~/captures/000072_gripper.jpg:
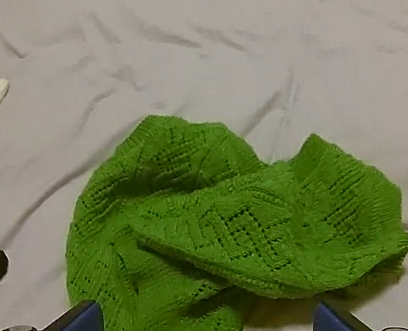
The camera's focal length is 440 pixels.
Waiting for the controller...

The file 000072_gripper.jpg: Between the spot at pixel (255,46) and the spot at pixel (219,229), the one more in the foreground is the spot at pixel (219,229).
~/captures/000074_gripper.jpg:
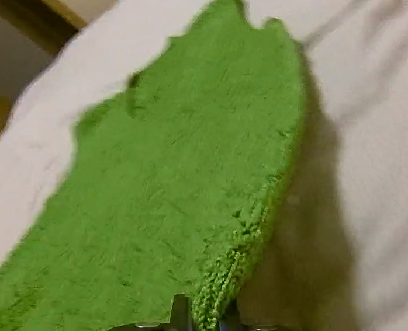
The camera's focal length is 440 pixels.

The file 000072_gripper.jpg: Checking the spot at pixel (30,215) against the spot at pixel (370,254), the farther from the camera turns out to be the spot at pixel (30,215).
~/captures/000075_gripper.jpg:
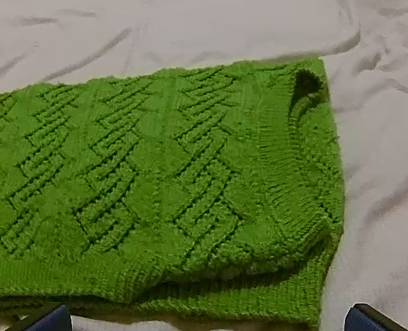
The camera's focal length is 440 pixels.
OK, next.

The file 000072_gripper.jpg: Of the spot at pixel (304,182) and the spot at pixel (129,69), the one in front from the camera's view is the spot at pixel (304,182).
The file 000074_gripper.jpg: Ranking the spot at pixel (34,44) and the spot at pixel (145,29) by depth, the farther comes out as the spot at pixel (34,44).
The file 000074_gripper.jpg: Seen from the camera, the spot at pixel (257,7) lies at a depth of 49 cm.
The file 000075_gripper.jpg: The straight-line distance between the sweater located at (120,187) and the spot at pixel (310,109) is 16 cm.
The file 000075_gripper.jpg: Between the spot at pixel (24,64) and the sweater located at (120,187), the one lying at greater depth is the spot at pixel (24,64).
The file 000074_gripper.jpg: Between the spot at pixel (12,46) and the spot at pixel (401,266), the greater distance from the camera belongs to the spot at pixel (12,46).
